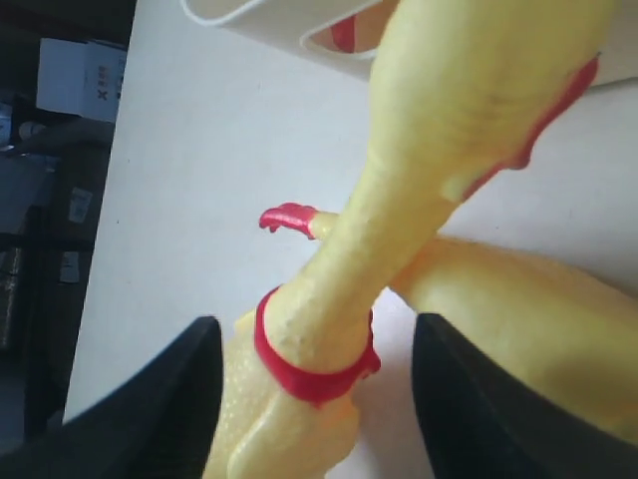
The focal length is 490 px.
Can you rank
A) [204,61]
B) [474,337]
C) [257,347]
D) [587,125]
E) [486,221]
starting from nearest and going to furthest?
[474,337]
[257,347]
[587,125]
[486,221]
[204,61]

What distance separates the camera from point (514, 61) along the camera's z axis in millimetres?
102

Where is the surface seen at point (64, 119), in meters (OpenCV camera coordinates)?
(-0.718, -0.281, 1.406)

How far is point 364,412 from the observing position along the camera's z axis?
0.905 ft

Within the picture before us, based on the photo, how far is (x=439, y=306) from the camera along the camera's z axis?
14.5 cm

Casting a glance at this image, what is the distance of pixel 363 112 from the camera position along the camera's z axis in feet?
1.04

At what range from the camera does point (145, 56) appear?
26.54 inches

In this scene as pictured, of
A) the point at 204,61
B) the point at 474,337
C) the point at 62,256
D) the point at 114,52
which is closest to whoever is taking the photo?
the point at 474,337

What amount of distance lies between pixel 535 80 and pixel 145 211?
0.55m

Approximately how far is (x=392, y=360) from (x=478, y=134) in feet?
0.59

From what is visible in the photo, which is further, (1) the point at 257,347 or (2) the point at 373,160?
(1) the point at 257,347

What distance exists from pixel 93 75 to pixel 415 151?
4.830 ft

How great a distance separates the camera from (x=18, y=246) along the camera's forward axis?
1336 millimetres

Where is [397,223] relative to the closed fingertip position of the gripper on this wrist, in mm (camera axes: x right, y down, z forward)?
(22, -31, 12)

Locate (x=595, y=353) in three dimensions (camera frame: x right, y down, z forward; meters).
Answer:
(0.066, 0.032, 0.118)

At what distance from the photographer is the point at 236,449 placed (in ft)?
0.59

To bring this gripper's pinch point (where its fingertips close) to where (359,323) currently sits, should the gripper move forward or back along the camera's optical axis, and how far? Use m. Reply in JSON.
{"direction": "forward", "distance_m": 0.041}

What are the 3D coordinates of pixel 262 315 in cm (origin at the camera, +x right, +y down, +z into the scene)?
(-2.0, 3.5, 17.8)

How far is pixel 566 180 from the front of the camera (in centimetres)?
21.3

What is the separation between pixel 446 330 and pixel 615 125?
151 millimetres

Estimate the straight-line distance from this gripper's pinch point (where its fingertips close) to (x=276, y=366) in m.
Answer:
0.05

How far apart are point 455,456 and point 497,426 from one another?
0.96 inches

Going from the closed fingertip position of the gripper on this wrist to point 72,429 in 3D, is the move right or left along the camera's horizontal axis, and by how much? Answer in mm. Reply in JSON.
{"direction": "left", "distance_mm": 36}

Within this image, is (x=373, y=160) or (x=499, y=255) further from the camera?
(x=499, y=255)

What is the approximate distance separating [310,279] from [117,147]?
640 millimetres

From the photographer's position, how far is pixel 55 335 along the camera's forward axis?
1624 mm
